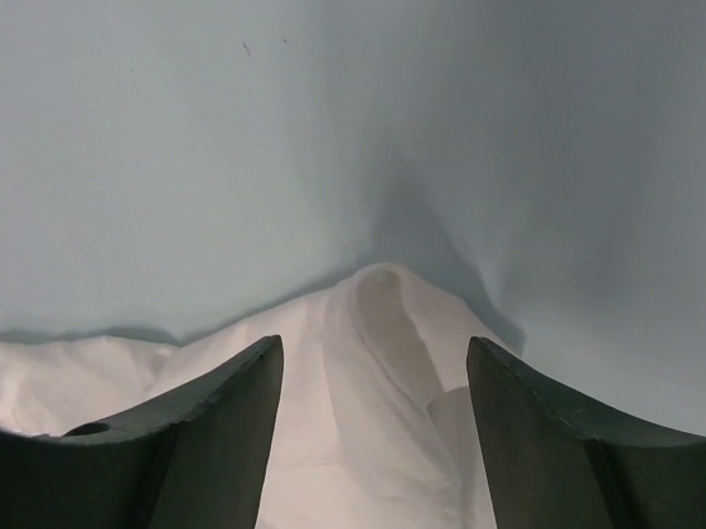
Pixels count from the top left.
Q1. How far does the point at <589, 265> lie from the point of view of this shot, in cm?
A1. Depth: 15 cm.

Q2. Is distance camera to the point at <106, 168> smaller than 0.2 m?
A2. no

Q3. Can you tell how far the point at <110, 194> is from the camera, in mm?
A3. 283 mm or so.

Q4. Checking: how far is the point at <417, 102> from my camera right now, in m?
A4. I'd say 0.16 m.

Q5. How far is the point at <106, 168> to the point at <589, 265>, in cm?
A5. Close to 25 cm.

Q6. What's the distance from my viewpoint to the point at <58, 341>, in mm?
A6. Approximately 409 mm.

